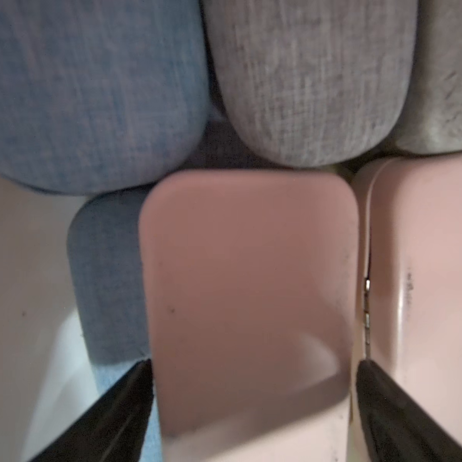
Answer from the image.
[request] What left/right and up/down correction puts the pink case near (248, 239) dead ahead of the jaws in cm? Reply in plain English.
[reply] I'd say 0.1 cm left and 5.4 cm up.
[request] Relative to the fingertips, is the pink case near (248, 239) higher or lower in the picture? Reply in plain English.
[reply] In the picture, the pink case near (248, 239) appears higher than the fingertips.
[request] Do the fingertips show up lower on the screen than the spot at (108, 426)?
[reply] No.
